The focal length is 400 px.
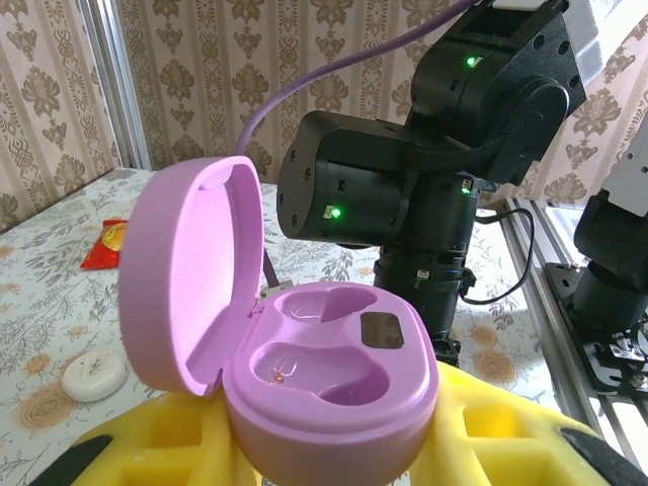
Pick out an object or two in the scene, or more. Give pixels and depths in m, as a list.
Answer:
- charging case (334, 390): 0.069 m

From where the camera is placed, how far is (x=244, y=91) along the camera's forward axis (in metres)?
0.698

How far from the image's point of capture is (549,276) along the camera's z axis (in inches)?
19.51

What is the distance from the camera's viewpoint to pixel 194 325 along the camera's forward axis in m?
0.078

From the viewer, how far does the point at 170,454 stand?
58mm

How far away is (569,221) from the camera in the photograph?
63.3 centimetres

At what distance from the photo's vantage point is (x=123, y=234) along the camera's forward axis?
1.718 feet

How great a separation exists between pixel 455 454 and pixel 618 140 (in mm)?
735

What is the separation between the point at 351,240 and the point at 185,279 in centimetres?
15.1

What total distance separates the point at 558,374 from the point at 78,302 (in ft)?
1.668

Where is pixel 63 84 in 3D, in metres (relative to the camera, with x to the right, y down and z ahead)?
(-0.430, -0.259, 0.635)

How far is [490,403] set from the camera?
0.069m

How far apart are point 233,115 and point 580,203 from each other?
636 mm

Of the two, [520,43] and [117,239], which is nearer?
[520,43]

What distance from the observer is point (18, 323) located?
40.8 cm

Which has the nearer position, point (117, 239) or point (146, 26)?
point (117, 239)

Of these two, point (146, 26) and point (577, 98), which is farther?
point (146, 26)

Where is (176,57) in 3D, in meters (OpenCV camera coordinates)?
(-0.267, -0.330, 0.692)
